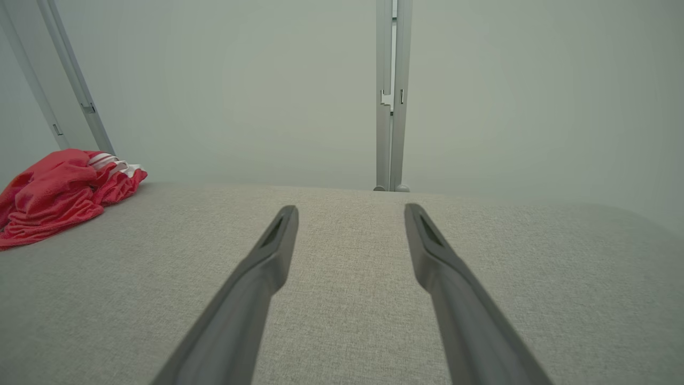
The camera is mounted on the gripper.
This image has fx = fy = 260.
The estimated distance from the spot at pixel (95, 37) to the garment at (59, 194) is 67.5 cm.
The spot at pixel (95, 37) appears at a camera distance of 76.6 cm.
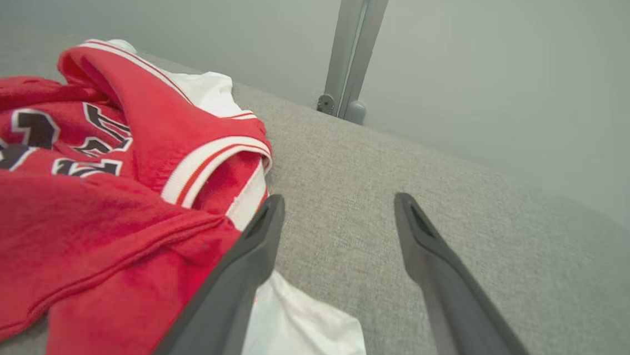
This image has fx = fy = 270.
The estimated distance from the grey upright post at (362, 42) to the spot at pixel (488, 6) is 20.3 cm.
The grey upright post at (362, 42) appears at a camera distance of 49.7 cm.
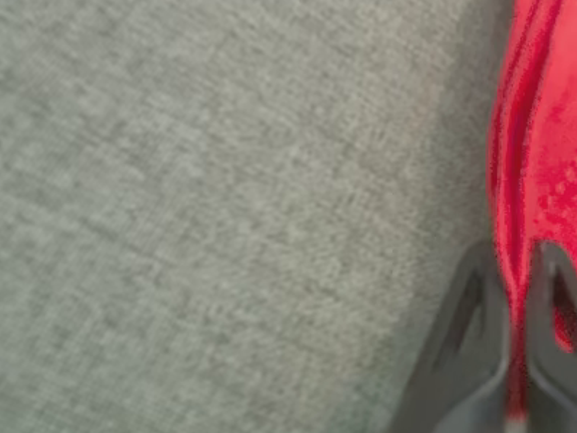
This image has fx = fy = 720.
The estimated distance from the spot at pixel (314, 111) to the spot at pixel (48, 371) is 5.0 cm.
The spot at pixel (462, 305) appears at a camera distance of 8.7 cm.
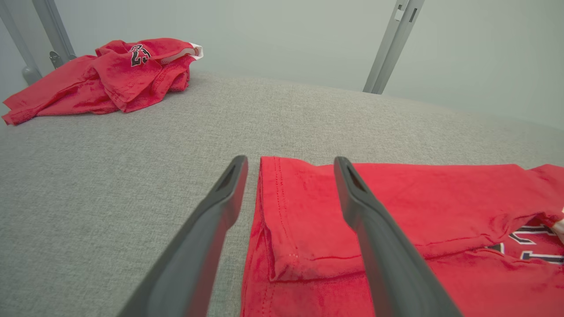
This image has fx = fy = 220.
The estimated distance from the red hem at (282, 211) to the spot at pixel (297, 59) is 60.1 cm.
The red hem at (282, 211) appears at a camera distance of 16.8 cm.
